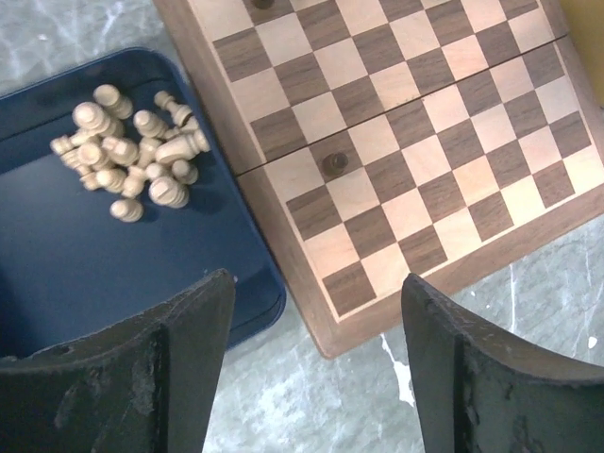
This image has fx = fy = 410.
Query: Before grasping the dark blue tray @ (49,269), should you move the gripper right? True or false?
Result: false
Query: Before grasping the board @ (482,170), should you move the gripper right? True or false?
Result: true
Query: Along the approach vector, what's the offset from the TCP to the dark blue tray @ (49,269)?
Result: about 7.0 cm
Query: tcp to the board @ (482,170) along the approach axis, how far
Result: about 15.1 cm
